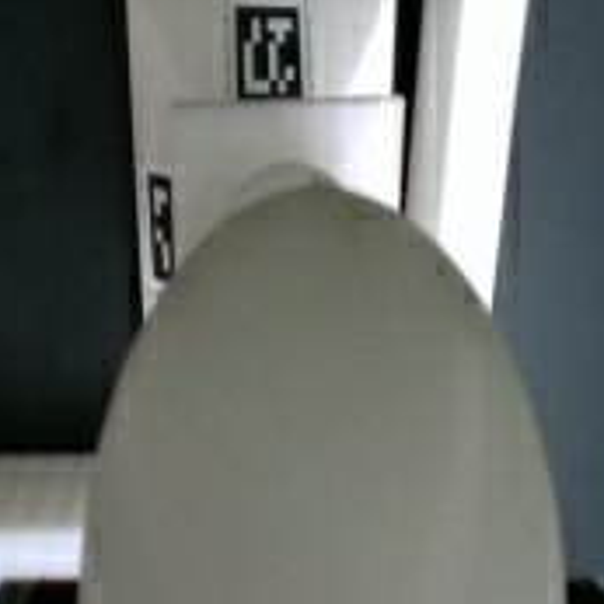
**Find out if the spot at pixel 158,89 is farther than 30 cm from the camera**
Nope

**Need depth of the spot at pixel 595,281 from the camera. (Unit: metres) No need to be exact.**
I'd say 0.23 m.

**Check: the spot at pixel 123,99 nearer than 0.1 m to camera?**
Nope

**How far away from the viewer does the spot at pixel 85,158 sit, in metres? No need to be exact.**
Estimated at 0.19 m.

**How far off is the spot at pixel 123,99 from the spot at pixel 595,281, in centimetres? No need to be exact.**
Looks like 18 cm.

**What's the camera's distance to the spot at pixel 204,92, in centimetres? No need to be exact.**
Approximately 18 cm.

